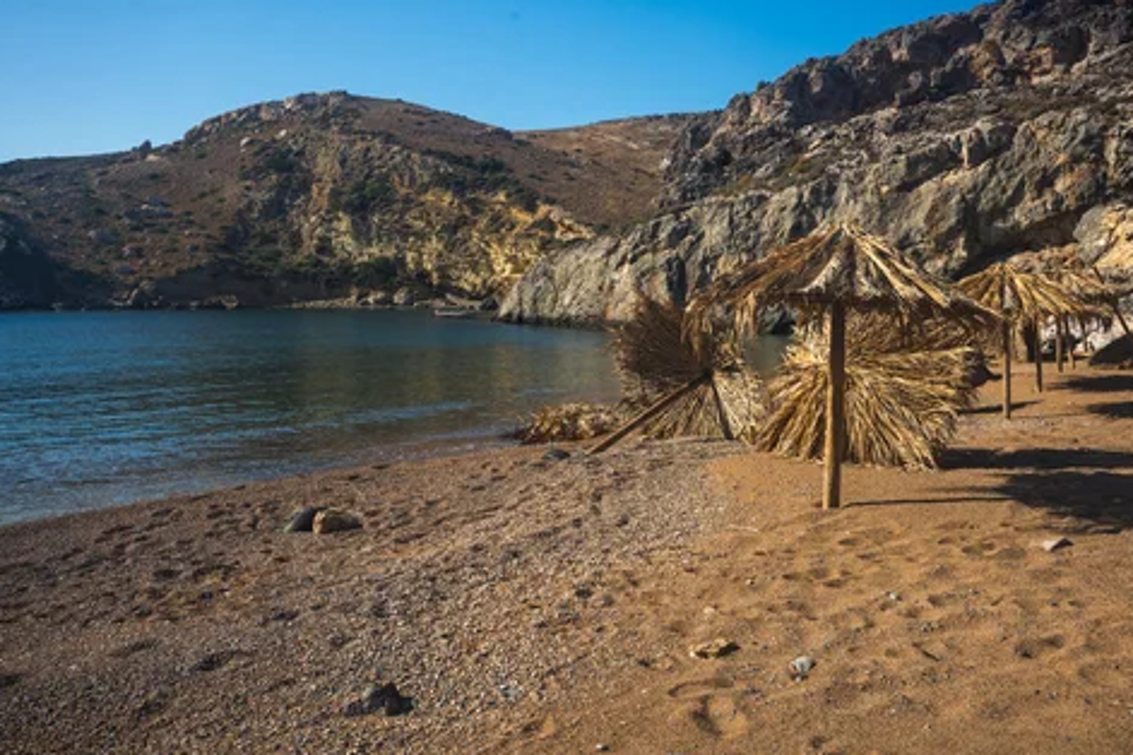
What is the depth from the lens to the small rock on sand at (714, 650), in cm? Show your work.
Opposite edges: (689, 655), (737, 643)
Real size parallel to the image plane: about 31.1 cm
Size in the image = sqrt((737 - 689)^2 + (655 - 643)^2) = 49 px
Focal length: about 780 px
Distance = focal length * real size / size in the image = 780 * 31.1 / 49 = 495.1 cm
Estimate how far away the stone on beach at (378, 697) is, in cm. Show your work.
Opposite edges: (344, 707), (413, 706)
Real size parallel to the image plane: about 39.6 cm
Size in the image = sqrt((413 - 344)^2 + (707 - 706)^2) = 69 px
Distance = focal length * real size / size in the image = 780 * 39.6 / 69 = 447.7 cm
